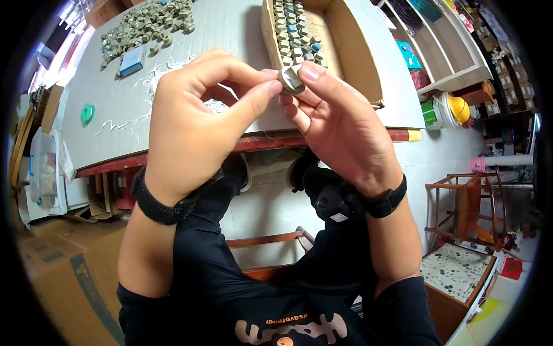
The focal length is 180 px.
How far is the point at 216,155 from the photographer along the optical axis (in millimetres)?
113

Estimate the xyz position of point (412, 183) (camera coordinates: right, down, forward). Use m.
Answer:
(1.188, 0.088, 1.226)

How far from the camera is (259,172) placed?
27.81 inches

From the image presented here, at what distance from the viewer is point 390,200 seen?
6.12 inches

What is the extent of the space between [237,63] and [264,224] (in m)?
0.93

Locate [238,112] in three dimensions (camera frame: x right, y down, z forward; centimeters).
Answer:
(-2.6, -4.1, 11.1)

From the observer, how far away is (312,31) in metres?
0.34

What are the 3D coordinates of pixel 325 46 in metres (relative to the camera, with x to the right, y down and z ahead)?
(0.118, -0.313, 0.343)

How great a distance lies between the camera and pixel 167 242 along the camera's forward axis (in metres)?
0.15

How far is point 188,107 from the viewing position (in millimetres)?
93

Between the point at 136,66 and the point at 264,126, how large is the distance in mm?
354

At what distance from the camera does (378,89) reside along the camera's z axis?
26.3 centimetres

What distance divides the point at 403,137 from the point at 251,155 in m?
0.54

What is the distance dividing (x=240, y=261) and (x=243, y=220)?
0.28 meters

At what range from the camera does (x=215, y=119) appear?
104mm

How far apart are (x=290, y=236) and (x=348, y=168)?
796 millimetres

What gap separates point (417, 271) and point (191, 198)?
0.35 metres

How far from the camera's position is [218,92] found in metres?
0.15
